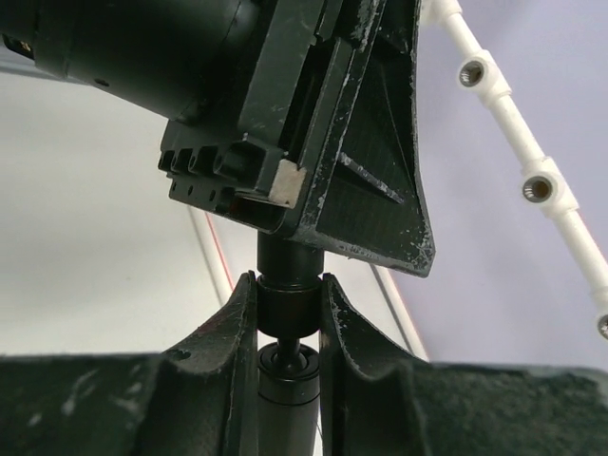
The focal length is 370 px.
The 3D distance between pixel (86, 127) and pixel (500, 136) comes to 643 mm.
Going straight from pixel (541, 429) to pixel (264, 162) covers 60 mm.
The depth of pixel (594, 188) exceeds that of pixel (264, 162) by 476 mm.
From the lens, pixel (500, 136) is about 629 mm away.
